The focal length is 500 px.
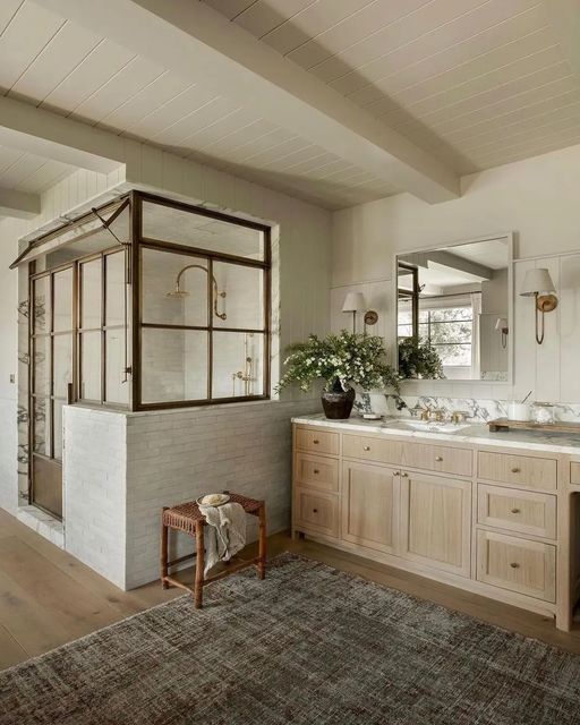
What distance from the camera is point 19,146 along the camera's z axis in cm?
263

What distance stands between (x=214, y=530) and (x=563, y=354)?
2.30 metres

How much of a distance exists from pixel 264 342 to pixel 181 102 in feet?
5.88

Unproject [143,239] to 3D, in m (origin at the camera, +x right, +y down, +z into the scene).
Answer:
(-0.89, -0.75, 3.02)

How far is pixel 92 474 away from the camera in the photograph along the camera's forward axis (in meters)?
3.17

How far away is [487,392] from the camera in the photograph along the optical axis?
3.29 m

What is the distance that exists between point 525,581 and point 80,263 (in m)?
3.43

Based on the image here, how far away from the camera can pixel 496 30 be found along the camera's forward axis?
1.90m

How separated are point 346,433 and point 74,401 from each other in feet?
6.43

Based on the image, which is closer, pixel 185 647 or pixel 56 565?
pixel 185 647

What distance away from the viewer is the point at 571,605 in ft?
8.11

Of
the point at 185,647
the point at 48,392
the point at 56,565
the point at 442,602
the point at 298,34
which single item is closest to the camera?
the point at 298,34

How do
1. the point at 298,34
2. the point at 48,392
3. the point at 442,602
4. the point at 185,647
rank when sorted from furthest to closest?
1. the point at 48,392
2. the point at 442,602
3. the point at 185,647
4. the point at 298,34

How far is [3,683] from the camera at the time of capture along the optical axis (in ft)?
6.62

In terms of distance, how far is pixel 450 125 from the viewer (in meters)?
2.69

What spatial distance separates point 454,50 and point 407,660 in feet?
8.53

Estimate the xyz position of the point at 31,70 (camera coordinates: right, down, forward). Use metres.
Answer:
(-1.13, -1.27, 2.16)

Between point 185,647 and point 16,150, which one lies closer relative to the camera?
point 185,647

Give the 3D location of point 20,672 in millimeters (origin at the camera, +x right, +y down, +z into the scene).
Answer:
(-1134, 1306, 2092)

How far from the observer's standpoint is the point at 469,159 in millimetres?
3125

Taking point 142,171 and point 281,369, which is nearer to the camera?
point 142,171

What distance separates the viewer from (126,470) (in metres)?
2.88

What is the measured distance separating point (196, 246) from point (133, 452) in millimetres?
1470
